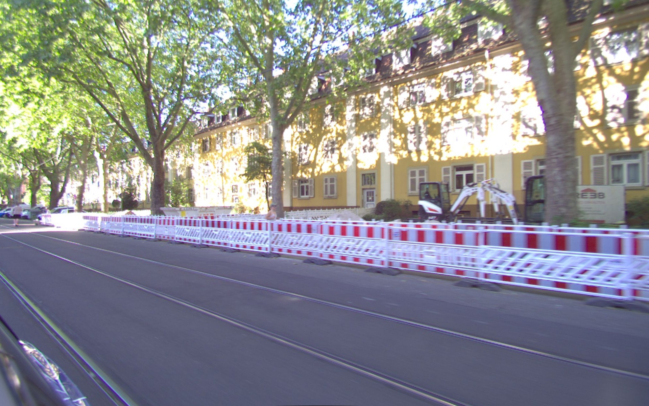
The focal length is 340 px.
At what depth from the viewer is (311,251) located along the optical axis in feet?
30.7

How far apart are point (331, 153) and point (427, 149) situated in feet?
27.4

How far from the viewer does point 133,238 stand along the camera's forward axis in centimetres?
1853

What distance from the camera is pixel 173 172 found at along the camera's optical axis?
47.6 metres

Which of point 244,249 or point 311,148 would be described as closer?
point 244,249

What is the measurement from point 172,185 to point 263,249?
111 ft

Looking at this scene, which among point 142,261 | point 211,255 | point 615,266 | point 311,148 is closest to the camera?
point 615,266

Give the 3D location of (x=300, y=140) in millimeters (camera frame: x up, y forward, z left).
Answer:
(5399, 30352, 1731)

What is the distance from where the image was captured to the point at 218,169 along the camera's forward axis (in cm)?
3925

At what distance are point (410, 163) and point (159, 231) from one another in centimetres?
1639

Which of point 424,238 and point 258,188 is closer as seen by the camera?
point 424,238

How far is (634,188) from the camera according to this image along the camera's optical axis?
15724mm

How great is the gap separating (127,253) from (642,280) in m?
13.2

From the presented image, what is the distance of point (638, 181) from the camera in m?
16.0

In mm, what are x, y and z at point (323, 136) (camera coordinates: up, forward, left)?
(5315, 28412, -342)

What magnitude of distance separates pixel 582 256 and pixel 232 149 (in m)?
34.6

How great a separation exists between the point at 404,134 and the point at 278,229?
16.1 metres

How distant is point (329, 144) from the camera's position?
1102 inches

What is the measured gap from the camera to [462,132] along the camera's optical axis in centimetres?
2144

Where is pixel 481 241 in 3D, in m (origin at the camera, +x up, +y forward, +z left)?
(-0.73, 6.40, -3.07)

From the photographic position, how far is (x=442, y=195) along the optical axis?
16056 millimetres

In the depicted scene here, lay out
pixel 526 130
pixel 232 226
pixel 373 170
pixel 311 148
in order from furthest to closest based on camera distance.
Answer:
pixel 311 148 → pixel 373 170 → pixel 526 130 → pixel 232 226

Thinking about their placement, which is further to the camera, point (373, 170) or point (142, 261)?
point (373, 170)
